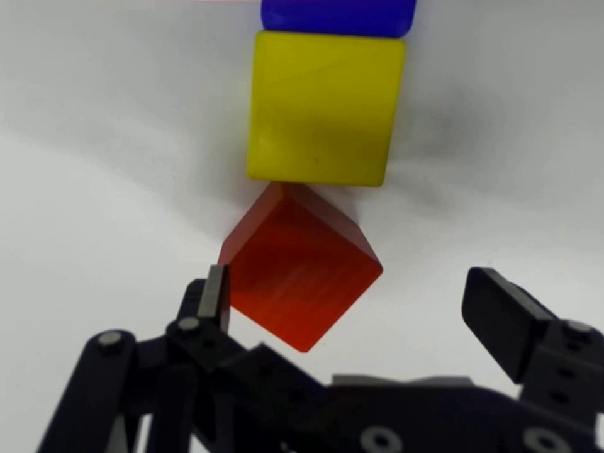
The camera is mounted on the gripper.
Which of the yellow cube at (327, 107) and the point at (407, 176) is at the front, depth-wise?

Measured from the camera, the closer of the yellow cube at (327, 107) and the point at (407, 176) is the yellow cube at (327, 107).

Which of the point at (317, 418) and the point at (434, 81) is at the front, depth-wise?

Measured from the camera, the closer of the point at (317, 418) and the point at (434, 81) is the point at (317, 418).

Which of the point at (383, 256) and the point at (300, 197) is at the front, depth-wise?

Measured from the camera, the closer of the point at (383, 256) and the point at (300, 197) is the point at (300, 197).

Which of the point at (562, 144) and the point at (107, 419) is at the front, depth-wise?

Measured from the camera, the closer of the point at (562, 144) and the point at (107, 419) is the point at (107, 419).

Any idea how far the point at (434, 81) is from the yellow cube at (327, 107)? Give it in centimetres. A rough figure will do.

The distance from the point at (434, 81) to the yellow cube at (327, 107) is 7 centimeters.

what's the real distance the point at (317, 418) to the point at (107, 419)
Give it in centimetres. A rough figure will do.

In the real scene, the point at (317, 418) and the point at (107, 419) are separated by 4 centimeters, point to point.

